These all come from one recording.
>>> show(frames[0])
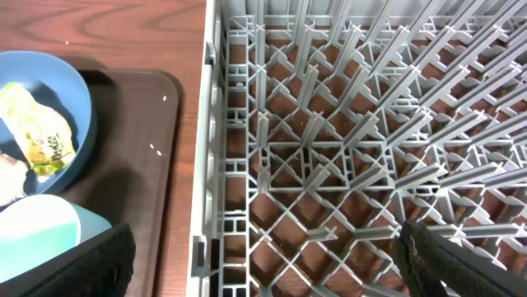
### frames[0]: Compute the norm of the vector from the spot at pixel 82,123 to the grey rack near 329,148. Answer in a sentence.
It's about 0.310 m.

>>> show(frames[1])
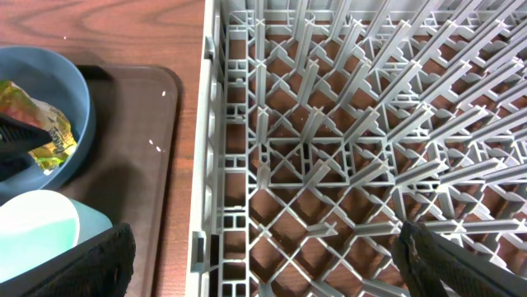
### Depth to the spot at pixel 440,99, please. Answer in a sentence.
Its depth is about 0.349 m.

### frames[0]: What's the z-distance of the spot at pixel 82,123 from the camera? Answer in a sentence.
It's roughly 0.333 m from the lens.

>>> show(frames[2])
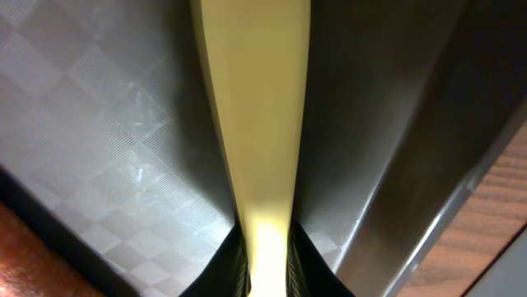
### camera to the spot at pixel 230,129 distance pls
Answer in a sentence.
The depth is 0.067 m.

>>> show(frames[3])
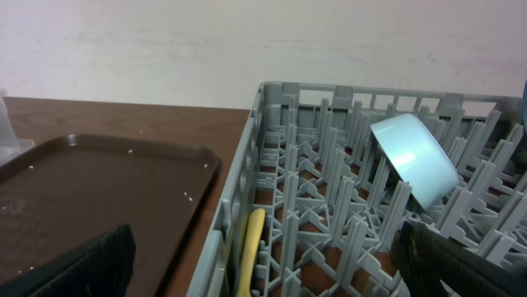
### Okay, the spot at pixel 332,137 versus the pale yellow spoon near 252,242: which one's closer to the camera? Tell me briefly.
Closer: the pale yellow spoon near 252,242

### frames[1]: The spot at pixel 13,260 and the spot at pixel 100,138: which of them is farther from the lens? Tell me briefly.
The spot at pixel 100,138, I'd say.

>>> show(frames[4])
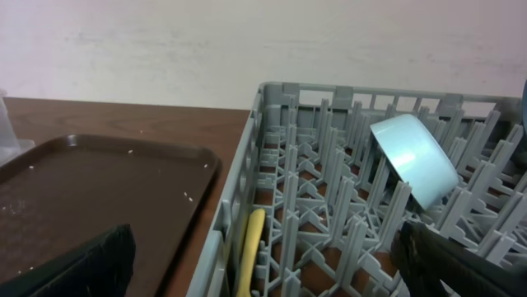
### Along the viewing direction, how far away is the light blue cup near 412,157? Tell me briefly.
0.280 m from the camera.

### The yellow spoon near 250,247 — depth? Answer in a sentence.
It's roughly 0.261 m from the lens.

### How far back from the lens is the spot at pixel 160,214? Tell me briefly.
Close to 0.329 m.

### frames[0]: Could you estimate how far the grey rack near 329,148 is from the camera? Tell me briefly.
Around 0.323 m.

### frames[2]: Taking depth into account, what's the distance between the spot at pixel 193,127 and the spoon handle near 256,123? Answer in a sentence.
It comes to 0.019 m.

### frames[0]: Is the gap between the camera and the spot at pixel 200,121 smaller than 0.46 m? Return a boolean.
True

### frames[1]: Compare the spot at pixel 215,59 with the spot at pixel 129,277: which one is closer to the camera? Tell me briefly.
the spot at pixel 129,277

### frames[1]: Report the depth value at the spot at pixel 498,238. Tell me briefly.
Roughly 0.286 m.

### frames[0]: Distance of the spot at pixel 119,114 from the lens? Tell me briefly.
Looks like 0.349 m.

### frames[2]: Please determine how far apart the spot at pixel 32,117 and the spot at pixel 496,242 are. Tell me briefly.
0.161 m or so.

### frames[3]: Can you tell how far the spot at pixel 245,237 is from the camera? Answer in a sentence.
It's 0.279 m away.

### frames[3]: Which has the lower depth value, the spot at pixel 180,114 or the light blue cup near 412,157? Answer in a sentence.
The light blue cup near 412,157 is closest.

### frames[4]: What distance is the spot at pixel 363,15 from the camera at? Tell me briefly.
0.511 m.

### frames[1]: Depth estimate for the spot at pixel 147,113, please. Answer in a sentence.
The depth is 0.346 m.

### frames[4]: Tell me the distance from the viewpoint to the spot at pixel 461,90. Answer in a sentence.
That's 0.562 m.

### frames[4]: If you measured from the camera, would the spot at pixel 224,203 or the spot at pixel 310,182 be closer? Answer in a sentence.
The spot at pixel 224,203 is nearer.

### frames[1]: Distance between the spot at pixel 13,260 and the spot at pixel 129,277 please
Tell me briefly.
Close to 0.222 m.

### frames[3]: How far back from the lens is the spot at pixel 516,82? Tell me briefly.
Roughly 0.546 m.

